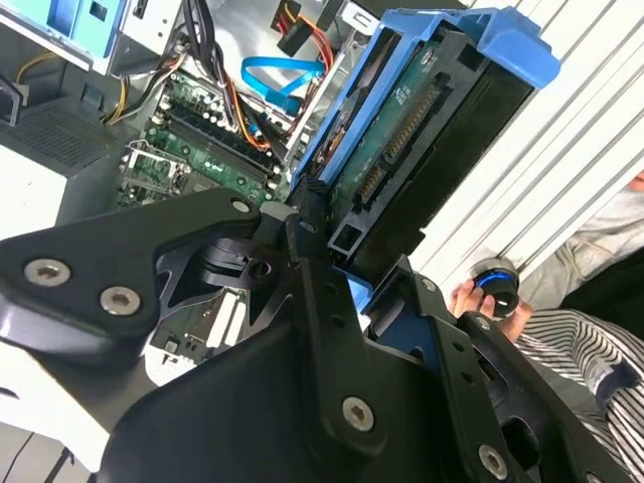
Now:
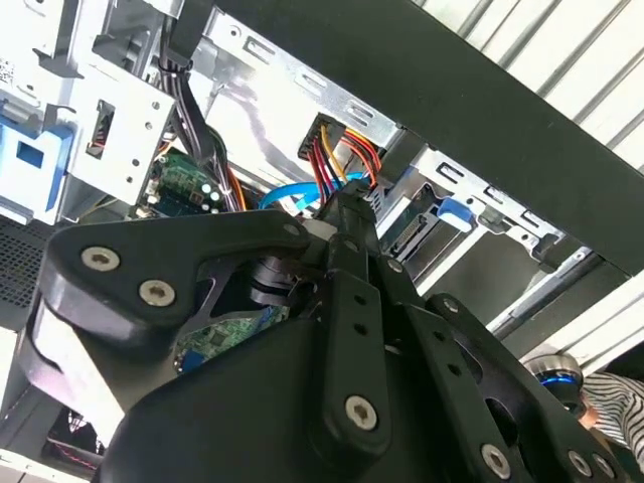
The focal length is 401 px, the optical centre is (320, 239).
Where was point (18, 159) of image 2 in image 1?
[90, 14]
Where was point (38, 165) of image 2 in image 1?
[103, 19]
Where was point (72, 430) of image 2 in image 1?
hidden
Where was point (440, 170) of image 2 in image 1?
[355, 17]
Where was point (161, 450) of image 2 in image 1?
on the gripper
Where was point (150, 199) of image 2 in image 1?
[163, 106]
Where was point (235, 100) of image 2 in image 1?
[230, 30]
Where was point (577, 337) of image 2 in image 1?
[511, 239]
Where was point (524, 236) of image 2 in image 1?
hidden
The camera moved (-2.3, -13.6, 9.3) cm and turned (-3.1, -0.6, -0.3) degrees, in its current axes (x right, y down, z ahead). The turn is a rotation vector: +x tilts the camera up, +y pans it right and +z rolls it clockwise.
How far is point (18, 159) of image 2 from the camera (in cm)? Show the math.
In image 1: (90, 14)
Lens distortion: small
With the camera's turn undone = (90, 14) rotated by (3.1, 0.6, 0.3) degrees = (89, -15)
Shift in y = -15 - 159 = -174 px
Pixels from centre = -15 - 239 = -254 px
Depth = (focal length × move down - pixels from centre × move ahead) / shift = (401 × (-13.6) - (-254) × 9.3) / (-174) = (-5453.6 - (-2362.2)) / (-174) = -3091.4 / (-174) = 17.8 cm
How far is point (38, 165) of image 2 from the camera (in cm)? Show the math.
In image 1: (103, 19)
Lens distortion: small
With the camera's turn undone = (103, 19) rotated by (3.1, 0.6, 0.3) degrees = (103, -10)
Shift in y = -10 - 165 = -175 px
Pixels from centre = -10 - 239 = -249 px
Depth = (focal length × move down - pixels from centre × move ahead) / shift = (401 × (-13.6) - (-249) × 9.3) / (-175) = (-5453.6 - (-2315.7)) / (-175) = -3137.9 / (-175) = 17.9 cm
